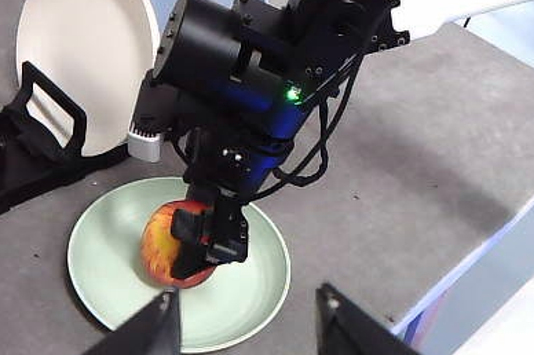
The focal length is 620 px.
1. Rotate the picture 90 degrees clockwise: which edge, bottom or top, is the apple at [161, 246] now closer to?
top
2. In the camera's view, which direction should the gripper travel to get farther from the apple at [161, 246], left or right?
right
